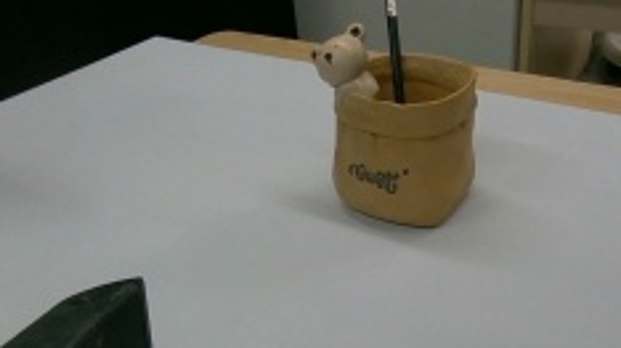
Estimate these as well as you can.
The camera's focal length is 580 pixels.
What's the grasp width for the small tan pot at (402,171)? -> 2.9 in
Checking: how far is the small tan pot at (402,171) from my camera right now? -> 12.1 in
